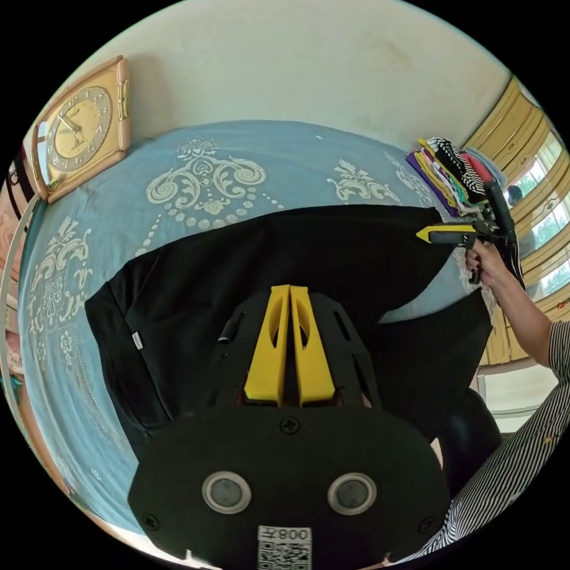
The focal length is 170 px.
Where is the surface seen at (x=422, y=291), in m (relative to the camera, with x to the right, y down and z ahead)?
(0.252, 0.009, 0.261)

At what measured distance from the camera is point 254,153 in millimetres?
303

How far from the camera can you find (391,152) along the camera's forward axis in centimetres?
53.5

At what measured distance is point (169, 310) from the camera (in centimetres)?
15.9

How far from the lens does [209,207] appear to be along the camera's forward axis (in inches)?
9.17

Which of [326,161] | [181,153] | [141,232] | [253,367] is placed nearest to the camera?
[253,367]

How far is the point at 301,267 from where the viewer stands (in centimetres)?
21.9

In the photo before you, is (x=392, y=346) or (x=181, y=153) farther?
(x=181, y=153)

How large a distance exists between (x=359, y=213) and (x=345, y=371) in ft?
1.008

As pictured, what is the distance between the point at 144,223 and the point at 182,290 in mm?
143

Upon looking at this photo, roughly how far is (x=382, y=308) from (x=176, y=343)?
0.855ft

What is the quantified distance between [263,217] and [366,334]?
20.9cm

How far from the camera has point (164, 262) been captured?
17.2 centimetres

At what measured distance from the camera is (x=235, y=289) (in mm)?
188

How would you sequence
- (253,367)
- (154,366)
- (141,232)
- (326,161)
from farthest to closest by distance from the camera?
(326,161) > (141,232) > (154,366) > (253,367)

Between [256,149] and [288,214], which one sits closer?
[288,214]

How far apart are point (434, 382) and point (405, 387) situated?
7.7cm

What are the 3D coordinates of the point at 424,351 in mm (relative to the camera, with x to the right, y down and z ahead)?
(222, 102, 211)

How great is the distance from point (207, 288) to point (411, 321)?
0.292 m

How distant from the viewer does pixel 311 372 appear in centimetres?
6.7

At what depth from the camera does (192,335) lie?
6.25 inches

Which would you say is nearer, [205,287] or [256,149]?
[205,287]

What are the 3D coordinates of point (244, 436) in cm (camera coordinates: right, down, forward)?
(-1.3, 4.7, 4.1)
